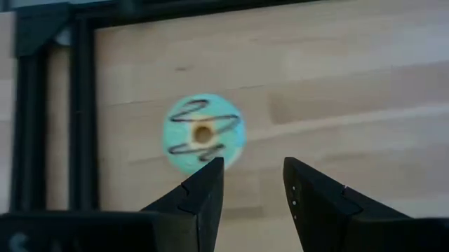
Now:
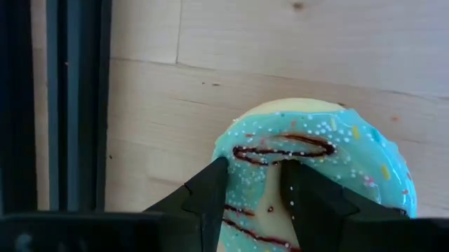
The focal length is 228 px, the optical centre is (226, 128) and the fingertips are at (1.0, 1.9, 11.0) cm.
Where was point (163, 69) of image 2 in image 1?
[126, 106]
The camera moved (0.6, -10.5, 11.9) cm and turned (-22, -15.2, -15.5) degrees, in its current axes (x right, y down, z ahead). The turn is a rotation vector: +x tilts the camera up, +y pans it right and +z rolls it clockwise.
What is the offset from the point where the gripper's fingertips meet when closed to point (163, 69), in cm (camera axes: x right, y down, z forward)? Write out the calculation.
In image 1: (126, 106)
Lens distortion: small
With the camera's turn undone = (126, 106) rotated by (22, 15.2, 15.5) degrees = (206, -5)
Shift in y = -5 - 69 = -74 px
Pixels from centre = -5 - 128 = -133 px
Depth = (focal length * move down - pixels from centre * move ahead) / shift = (228 * (-10.5) - (-133) * 11.9) / (-74) = (-2394 - (-1582.7)) / (-74) = -811.3 / (-74) = 11.0 cm
Right of the camera = (x - centre x) * depth / focal length = (163 - 226) * 11.0 / 228 = -3.0 cm
Down from the camera = (y - centre y) * depth / focal length = (69 - 128) * 11.0 / 228 = -2.8 cm
Offset = (right, down, depth) - fingertips = (-3.0, -2.8, 11.0) - (1.0, 1.9, 11.0) = (-4.0, -4.7, 0.0) cm
Would the fingertips close on that exact spot? no
